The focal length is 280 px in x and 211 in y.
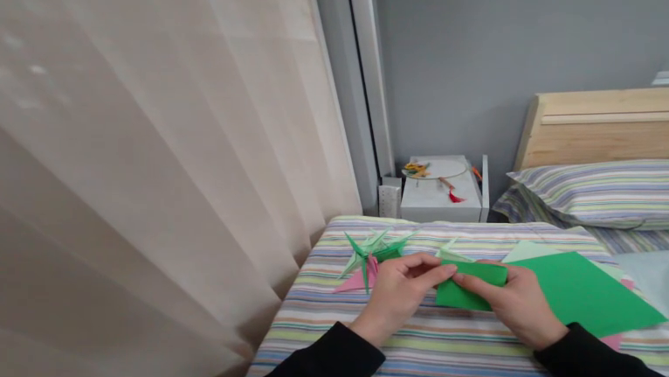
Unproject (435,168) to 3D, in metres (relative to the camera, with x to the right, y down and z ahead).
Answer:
(0.386, -0.104, 1.012)

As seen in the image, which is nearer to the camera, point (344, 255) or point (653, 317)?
point (653, 317)

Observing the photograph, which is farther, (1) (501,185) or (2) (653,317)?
(1) (501,185)

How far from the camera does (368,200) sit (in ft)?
3.054

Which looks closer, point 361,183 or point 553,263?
point 553,263

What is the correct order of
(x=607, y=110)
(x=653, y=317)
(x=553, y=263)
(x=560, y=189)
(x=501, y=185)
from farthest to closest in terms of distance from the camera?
(x=501, y=185)
(x=607, y=110)
(x=560, y=189)
(x=553, y=263)
(x=653, y=317)

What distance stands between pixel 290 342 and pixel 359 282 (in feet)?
0.426

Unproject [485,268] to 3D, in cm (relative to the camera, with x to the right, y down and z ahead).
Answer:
(16.6, 11.8, 27.2)

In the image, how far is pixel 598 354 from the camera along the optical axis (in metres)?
0.204

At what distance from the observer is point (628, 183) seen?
2.096ft

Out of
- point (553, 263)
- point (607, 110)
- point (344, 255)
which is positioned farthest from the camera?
point (607, 110)

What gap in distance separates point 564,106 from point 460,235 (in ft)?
2.785

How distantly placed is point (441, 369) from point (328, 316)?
0.165 meters

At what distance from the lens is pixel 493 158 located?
3.762 feet

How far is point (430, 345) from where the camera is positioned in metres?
0.294

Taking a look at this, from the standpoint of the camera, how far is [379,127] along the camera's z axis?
917 mm

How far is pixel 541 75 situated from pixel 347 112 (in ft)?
2.954

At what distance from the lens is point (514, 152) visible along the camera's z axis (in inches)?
43.34

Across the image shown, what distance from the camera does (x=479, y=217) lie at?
0.735 meters

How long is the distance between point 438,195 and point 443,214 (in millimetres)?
94

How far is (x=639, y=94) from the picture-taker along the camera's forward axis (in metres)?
0.814

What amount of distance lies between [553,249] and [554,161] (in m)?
0.777

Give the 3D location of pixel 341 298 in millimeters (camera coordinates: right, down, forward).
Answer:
(12, 213, 397)
